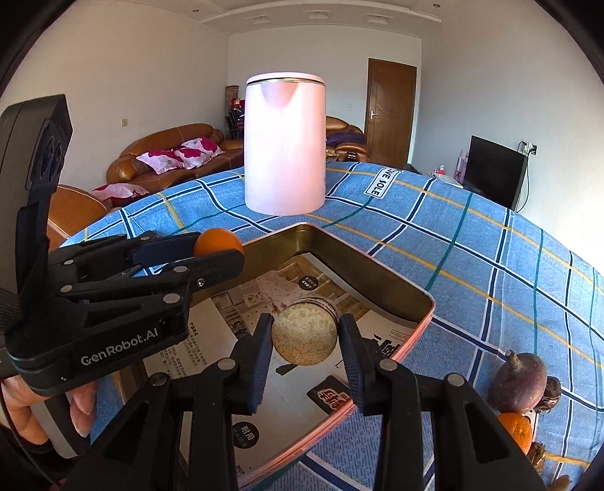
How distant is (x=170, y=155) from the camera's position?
1.86 m

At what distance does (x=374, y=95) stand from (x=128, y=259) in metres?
4.43

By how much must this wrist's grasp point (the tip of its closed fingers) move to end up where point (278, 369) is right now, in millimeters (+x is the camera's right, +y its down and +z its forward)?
(-19, 40, 21)

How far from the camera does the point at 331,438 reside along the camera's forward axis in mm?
110

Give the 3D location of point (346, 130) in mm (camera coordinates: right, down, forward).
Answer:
(665, -2052, 3216)

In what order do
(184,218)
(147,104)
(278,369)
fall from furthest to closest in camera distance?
(147,104) → (184,218) → (278,369)

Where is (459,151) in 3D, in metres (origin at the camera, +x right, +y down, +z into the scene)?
(1.745, -1.219, 1.966)

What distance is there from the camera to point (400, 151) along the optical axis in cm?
373.1

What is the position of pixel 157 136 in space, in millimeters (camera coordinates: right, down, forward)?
(-1698, -1436, 2007)

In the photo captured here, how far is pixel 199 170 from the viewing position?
6.599 feet

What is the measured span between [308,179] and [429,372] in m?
0.29

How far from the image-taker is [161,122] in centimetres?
219.1

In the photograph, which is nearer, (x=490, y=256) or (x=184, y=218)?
(x=490, y=256)

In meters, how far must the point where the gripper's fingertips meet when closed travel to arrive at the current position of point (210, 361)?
0.08

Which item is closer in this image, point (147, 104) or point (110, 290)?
point (110, 290)

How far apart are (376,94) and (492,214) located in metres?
4.17

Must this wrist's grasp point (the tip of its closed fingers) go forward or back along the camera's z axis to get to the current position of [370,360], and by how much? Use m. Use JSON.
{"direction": "back", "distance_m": 0.051}

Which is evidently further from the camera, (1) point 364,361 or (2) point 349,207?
(2) point 349,207

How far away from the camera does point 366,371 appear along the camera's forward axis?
7.3cm

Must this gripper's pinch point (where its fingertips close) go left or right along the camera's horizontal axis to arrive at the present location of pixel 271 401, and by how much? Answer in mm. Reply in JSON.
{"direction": "left", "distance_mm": 22}

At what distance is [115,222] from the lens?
0.911 feet

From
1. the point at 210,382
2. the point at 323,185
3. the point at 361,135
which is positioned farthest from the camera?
the point at 361,135

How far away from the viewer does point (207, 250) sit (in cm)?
14.0

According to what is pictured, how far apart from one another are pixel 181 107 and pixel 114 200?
2.44 m

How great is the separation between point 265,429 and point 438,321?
0.17 m

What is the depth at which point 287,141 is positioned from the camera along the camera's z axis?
288mm

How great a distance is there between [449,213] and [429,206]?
37 millimetres
